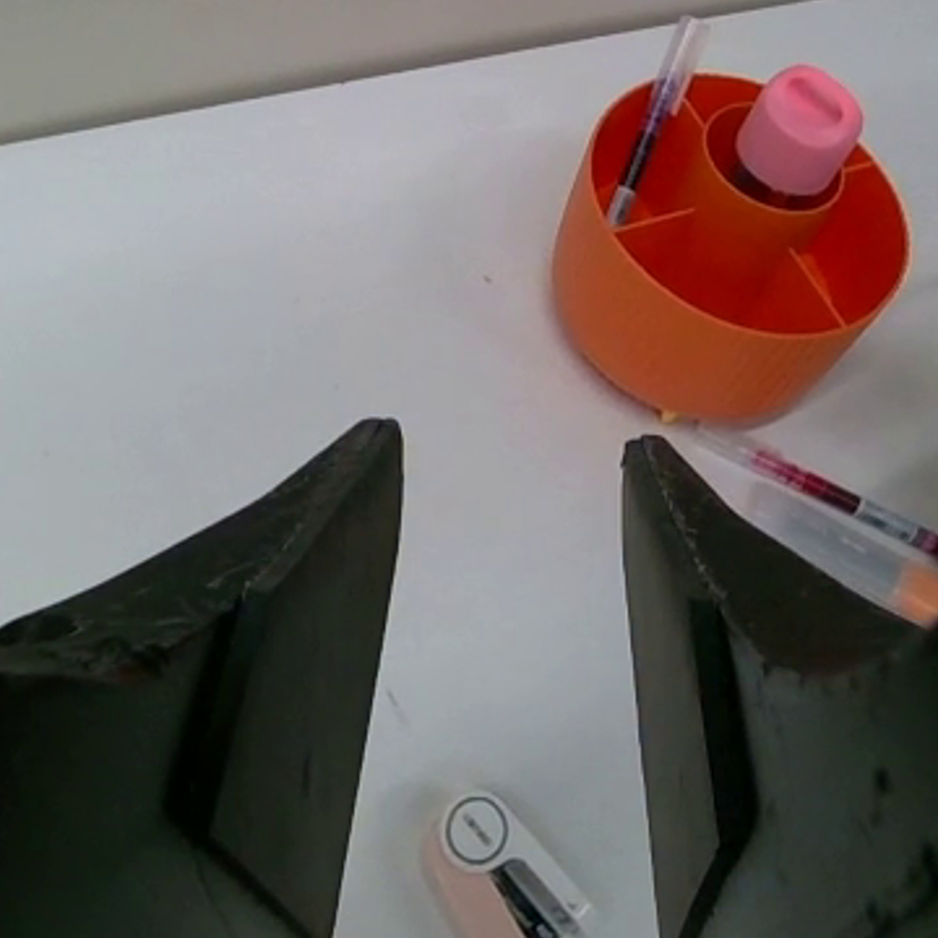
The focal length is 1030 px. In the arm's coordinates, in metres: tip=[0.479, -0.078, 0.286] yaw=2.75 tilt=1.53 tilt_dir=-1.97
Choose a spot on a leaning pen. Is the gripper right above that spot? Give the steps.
Leaning pen: at (652, 134)
Spot straight below the gripper: (365, 833)
Offset right in the picture ≈ 0.089 m
Offset up in the picture ≈ 0.279 m
Picture right, in the arm's axes = (cos(yaw), sin(yaw)) = (cos(2.75), sin(2.75)) = (-0.924, 0.382)
Picture up, in the arm's axes = (-sin(yaw), cos(yaw)) = (-0.382, -0.924)
Move = offset right · picture right + offset up · picture up = 0.089 · (-0.924, 0.382) + 0.279 · (-0.382, -0.924) = (-0.189, -0.224) m
Target = tip + move = (0.479, -0.078) + (-0.189, -0.224) = (0.290, -0.302) m
Length of the move = √((-0.189)² + (-0.224)²) = 0.293 m
Lined up (within 0.02 m)? 0.293 ≥ 0.02, so no
